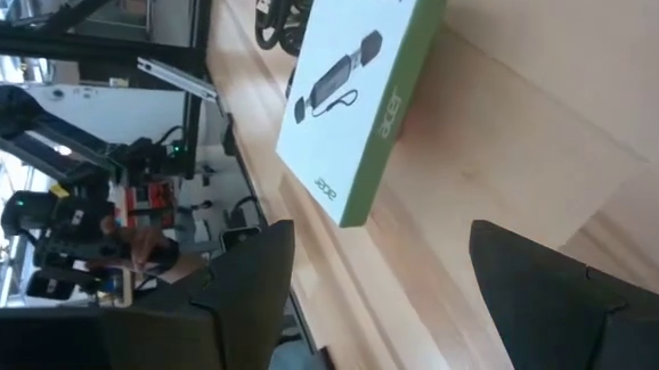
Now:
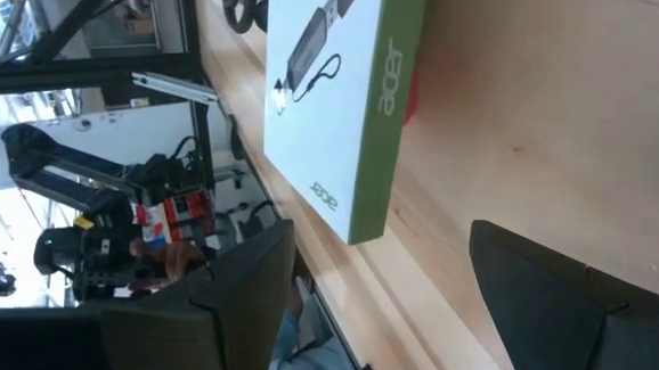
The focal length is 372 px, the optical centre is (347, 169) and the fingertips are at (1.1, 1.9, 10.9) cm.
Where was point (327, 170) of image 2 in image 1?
[330, 169]
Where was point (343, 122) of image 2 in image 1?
[352, 137]
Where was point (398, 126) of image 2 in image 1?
[390, 146]
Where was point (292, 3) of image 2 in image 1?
[324, 45]
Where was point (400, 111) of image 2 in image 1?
[393, 136]
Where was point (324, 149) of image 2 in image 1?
[332, 154]
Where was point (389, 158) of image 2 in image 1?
[380, 167]
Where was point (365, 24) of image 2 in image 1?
[380, 75]
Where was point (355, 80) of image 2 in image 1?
[366, 110]
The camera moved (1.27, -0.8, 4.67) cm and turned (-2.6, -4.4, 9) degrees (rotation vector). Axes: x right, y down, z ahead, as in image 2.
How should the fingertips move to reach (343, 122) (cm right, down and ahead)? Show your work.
In image 1: (352, 137)
Lens distortion: small
Without the rotation = (352, 137) rotated by (2.6, 4.4, -9) degrees = (374, 117)
Shift in x = 374 - 343 = 31 px
Pixels from centre = 374 - 347 = 27 px
Depth = (focal length · move right - pixels from centre · move ahead) / shift = (372 · 1.27 - 27 · 4.67) / 31 = (472.44 - 126.09) / 31 = 346.35 / 31 = 11.2 cm
Right of the camera = (x - centre x) · depth / focal length = (343 - 347) · 11.2 / 372 = -0.1 cm
Down from the camera = (y - centre y) · depth / focal length = (122 - 169) · 11.2 / 372 = -1.4 cm
From the fingertips = (right, down, depth) - fingertips = (-0.1, -1.4, 11.2) - (1.1, 1.9, 10.9) = (-1.2, -3.3, 0.3) cm
Between the fingers? no
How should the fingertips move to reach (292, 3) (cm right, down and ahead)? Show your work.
In image 1: (324, 45)
Lens distortion: small
Without the rotation = (324, 45) rotated by (2.6, 4.4, -9) degrees = (332, 29)
Shift in x = 332 - 292 = 40 px
Pixels from centre = 332 - 347 = -15 px
Depth = (focal length · move right - pixels from centre · move ahead) / shift = (372 · 1.27 - (-15) · 4.67) / 40 = (472.44 - (-70.05)) / 40 = 542.49 / 40 = 13.6 cm
Right of the camera = (x - centre x) · depth / focal length = (292 - 347) · 13.6 / 372 = -2.0 cm
Down from the camera = (y - centre y) · depth / focal length = (3 - 169) · 13.6 / 372 = -6.1 cm
From the fingertips = (right, down, depth) - fingertips = (-2.0, -6.1, 13.6) - (1.1, 1.9, 10.9) = (-3.1, -8.0, 2.7) cm
Between the fingers? no
